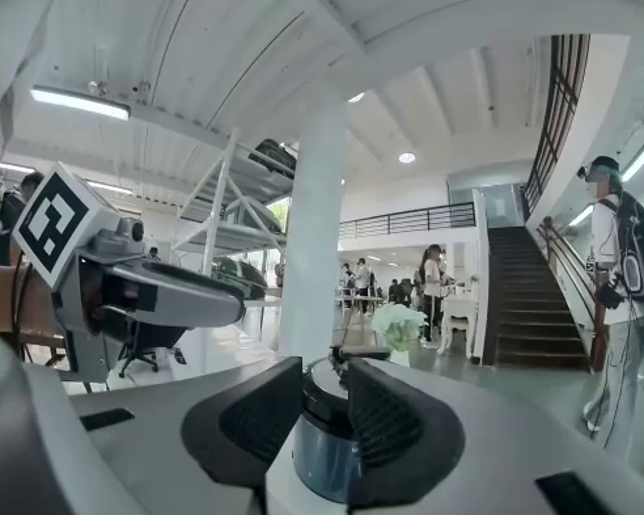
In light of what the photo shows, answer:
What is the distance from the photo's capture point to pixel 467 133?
5.08m

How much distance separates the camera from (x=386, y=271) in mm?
6764

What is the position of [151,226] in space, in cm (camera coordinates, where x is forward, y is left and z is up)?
(427.4, 448.9, 84.4)

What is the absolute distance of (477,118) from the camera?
434.5 centimetres

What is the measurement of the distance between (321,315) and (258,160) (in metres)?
1.07

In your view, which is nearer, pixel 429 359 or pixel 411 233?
pixel 429 359

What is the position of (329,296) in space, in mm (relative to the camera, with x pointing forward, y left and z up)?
(1188, -43, -239)

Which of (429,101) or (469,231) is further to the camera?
(469,231)

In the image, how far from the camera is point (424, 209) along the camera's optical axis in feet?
20.25

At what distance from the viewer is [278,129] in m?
1.96

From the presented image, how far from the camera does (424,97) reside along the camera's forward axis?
13.963 feet

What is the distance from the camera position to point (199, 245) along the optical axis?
1691 millimetres

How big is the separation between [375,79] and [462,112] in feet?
18.77

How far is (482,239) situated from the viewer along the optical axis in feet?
6.63

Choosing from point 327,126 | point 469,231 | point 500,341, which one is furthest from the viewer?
point 469,231

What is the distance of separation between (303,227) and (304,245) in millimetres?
115

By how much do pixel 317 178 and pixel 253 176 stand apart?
484 millimetres

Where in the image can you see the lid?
(323, 384)
